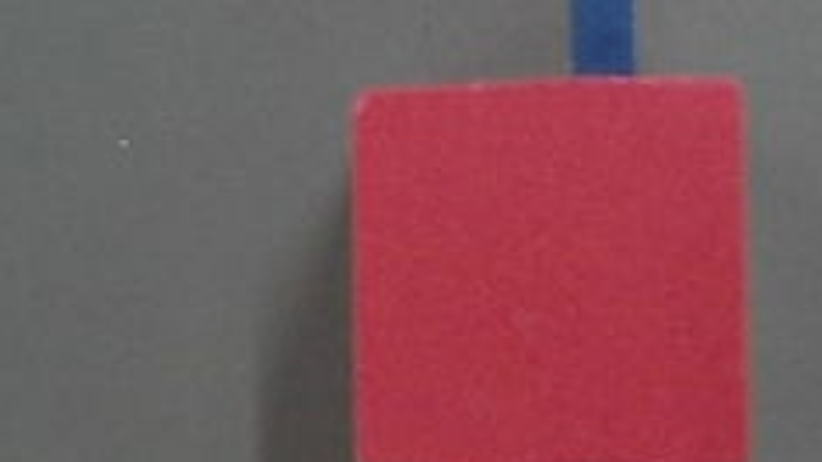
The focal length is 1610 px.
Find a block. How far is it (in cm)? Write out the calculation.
Position in the image: (547, 222)
Opposite edges: (355, 278), (743, 278)
Size in pixels = 743 - 355 = 388 px
Physical size: about 4.9 cm
Depth = focal length * physical size / size in pixels = 1610 * 4.9 / 388 = 20.3 cm
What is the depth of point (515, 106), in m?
0.205
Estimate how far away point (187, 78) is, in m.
0.257
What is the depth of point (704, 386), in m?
0.202
